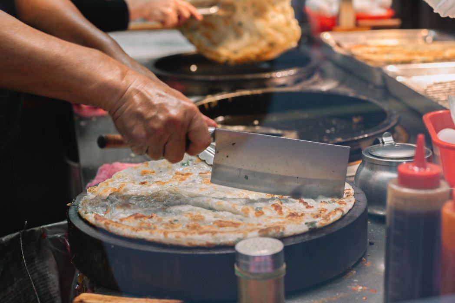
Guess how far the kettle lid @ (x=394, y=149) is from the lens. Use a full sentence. Measured from the camera, the kettle lid @ (x=394, y=149) is 109.3 centimeters away.
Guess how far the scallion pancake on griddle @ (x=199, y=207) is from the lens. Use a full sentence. Measured from the camera, the scallion pancake on griddle @ (x=199, y=207) is 104.2 centimeters away.
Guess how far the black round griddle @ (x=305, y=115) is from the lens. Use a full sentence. Measured from the camera, the black round griddle @ (x=305, y=115) is 168.2 centimeters away.
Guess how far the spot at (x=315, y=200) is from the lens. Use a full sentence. Measured from the camera, the spot at (x=315, y=200) is 104.8 centimeters away.
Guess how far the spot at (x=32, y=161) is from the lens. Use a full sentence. Measured from the camera, the spot at (x=32, y=161) is 214.7 centimeters away.
